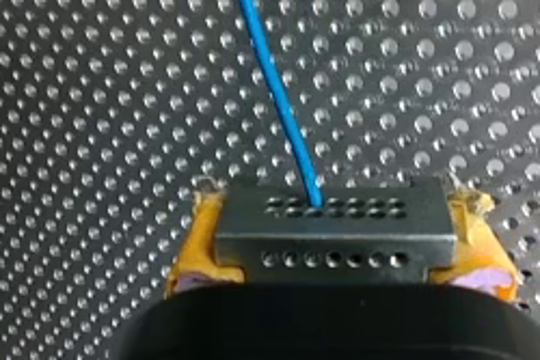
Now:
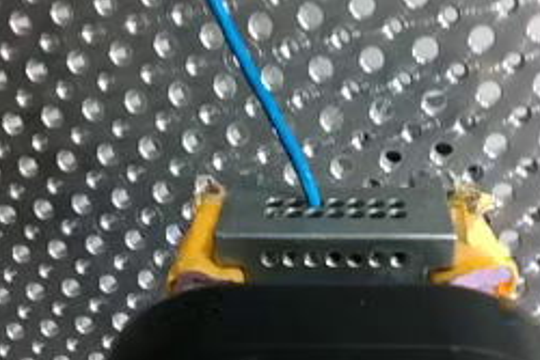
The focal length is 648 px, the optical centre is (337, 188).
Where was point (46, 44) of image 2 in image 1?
hidden
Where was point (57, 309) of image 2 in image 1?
out of view
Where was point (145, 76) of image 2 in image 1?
hidden
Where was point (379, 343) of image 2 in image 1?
on the gripper
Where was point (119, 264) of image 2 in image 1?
hidden
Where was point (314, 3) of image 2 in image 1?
hidden
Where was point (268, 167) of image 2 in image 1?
hidden
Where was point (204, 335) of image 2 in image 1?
on the gripper
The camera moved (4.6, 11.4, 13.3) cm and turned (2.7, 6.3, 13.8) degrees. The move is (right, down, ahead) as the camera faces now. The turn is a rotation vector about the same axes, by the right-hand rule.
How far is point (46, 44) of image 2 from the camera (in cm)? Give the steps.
Match in image 1: hidden, so can't triangulate
Depth ≈ 27.0 cm
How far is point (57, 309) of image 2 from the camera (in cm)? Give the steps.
Match in image 1: out of view, so can't triangulate
Depth ≈ 31.3 cm
